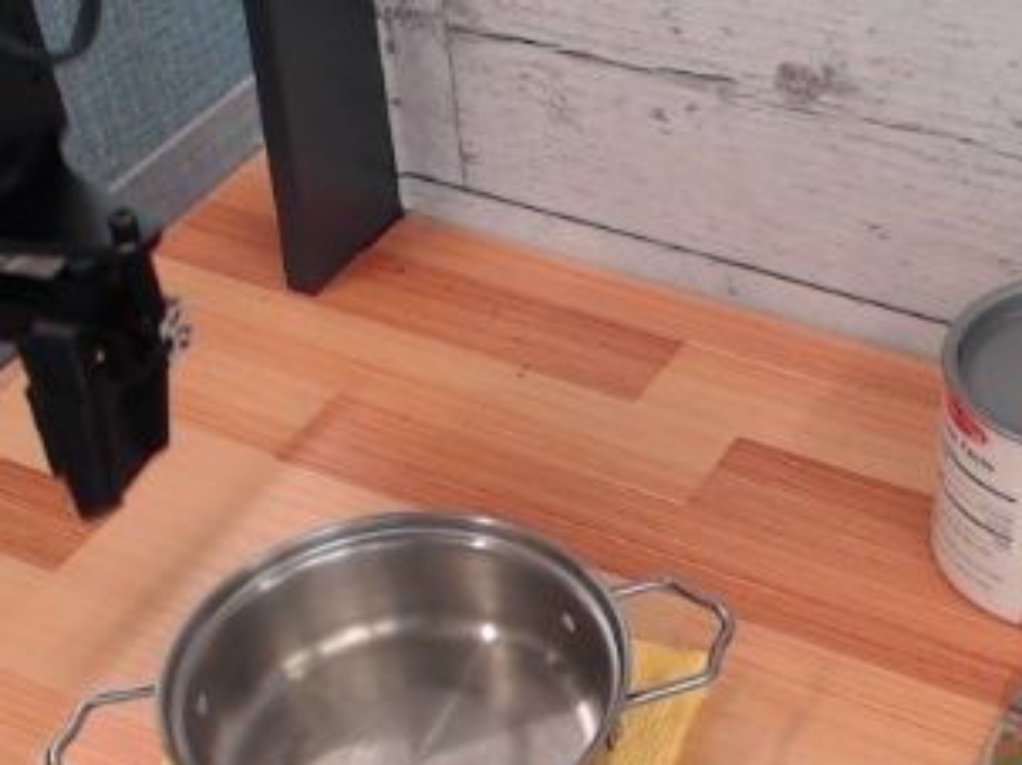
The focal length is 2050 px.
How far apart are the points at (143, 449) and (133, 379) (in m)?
0.02
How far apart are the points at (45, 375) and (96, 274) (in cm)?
2.2
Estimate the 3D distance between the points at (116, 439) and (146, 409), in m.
0.02
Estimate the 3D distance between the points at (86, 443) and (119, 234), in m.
0.04
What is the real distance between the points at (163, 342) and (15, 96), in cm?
5.5
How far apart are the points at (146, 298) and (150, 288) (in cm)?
0.2
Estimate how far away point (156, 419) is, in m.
0.42
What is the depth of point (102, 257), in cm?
37.6
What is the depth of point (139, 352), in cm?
39.2
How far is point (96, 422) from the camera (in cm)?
39.7
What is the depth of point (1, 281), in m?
0.40
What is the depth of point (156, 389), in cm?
41.9
